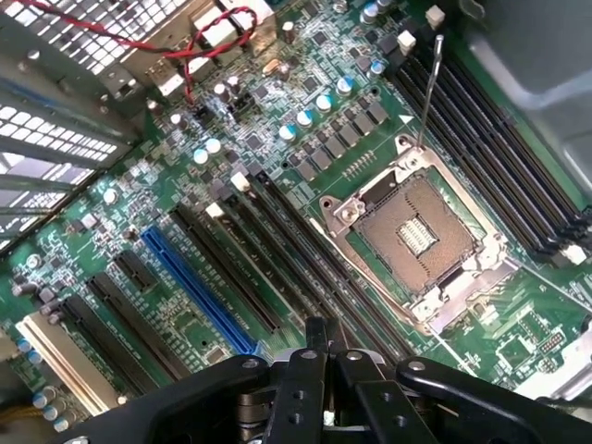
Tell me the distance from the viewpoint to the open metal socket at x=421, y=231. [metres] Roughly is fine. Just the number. 0.21
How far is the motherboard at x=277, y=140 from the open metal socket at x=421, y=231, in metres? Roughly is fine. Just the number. 0.10
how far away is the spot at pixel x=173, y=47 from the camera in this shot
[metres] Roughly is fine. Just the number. 0.19
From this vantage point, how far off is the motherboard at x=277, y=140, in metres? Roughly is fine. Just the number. 0.21
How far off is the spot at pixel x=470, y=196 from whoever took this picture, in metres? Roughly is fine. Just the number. 0.21
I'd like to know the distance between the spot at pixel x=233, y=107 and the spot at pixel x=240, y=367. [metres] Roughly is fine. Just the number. 0.14
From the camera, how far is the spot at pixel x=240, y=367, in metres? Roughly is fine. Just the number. 0.10
